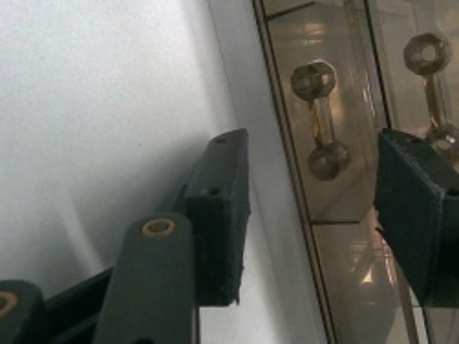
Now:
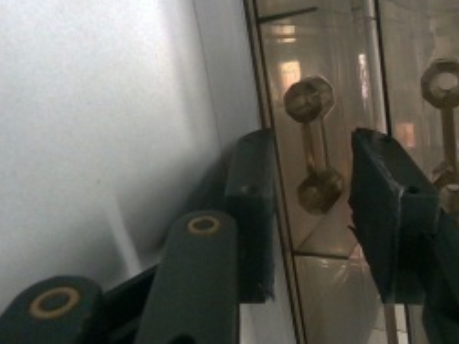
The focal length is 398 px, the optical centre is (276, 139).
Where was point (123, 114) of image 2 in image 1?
[156, 94]
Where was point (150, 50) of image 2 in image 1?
[175, 44]
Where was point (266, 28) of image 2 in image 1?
[273, 24]
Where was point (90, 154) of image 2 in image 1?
[132, 123]
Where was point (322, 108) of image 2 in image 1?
[324, 87]
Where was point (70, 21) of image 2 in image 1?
[113, 21]
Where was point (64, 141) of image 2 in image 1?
[112, 112]
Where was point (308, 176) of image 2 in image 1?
[316, 147]
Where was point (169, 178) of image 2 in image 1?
[195, 148]
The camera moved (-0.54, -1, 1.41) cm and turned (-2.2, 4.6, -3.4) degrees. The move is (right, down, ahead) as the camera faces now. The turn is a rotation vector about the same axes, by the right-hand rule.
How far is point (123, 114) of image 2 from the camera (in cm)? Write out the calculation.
Match in image 1: (156, 94)
Lens distortion: small
With the camera's turn undone = (156, 94) rotated by (2.2, -4.6, 3.4) degrees = (123, 69)
Disparity in y = 69 - 114 = -45 px
Pixels from centre = 69 - 139 = -70 px
Depth = (focal length · move down - pixels from centre · move ahead) / disparity = (398 · (-1) - (-70) · 1.41) / (-45) = (-398 - (-98.7)) / (-45) = -299.3 / (-45) = 6.7 cm
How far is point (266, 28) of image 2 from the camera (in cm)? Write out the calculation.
Match in image 1: (273, 24)
Lens distortion: small
With the camera's turn undone = (273, 24) rotated by (2.2, -4.6, 3.4) degrees = (248, 6)
Disparity in y = 6 - 28 = -22 px
Pixels from centre = 6 - 139 = -133 px
Depth = (focal length · move down - pixels from centre · move ahead) / disparity = (398 · (-1) - (-133) · 1.41) / (-22) = (-398 - (-187.53)) / (-22) = -210.47 / (-22) = 9.6 cm
